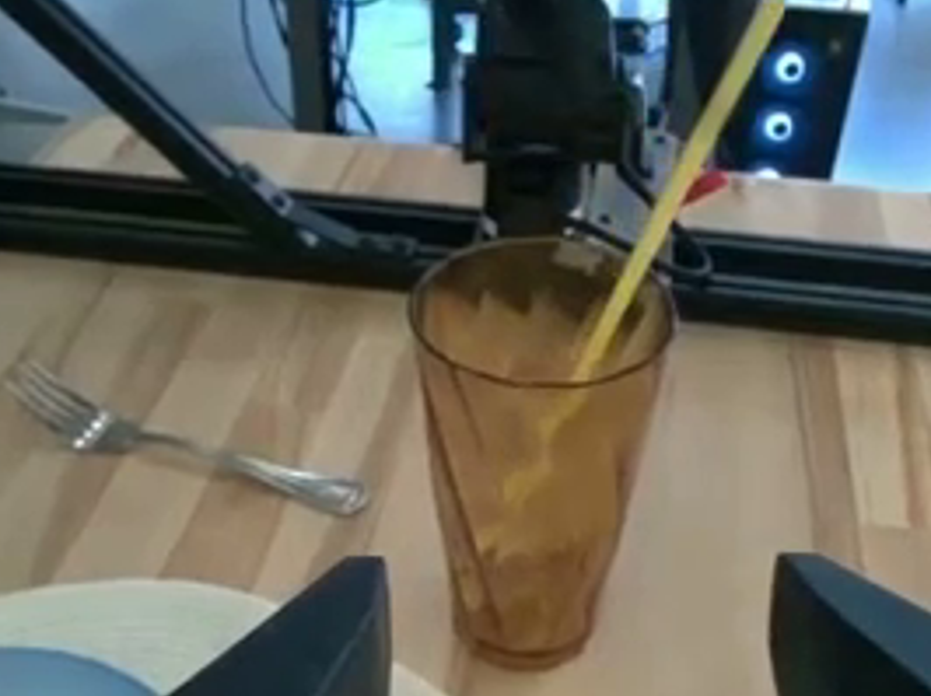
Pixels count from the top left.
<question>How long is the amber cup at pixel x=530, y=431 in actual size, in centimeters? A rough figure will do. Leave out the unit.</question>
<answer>16</answer>
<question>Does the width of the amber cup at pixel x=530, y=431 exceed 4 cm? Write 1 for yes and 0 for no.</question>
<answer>1</answer>
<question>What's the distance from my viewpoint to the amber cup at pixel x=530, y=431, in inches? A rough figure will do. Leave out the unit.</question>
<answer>15</answer>
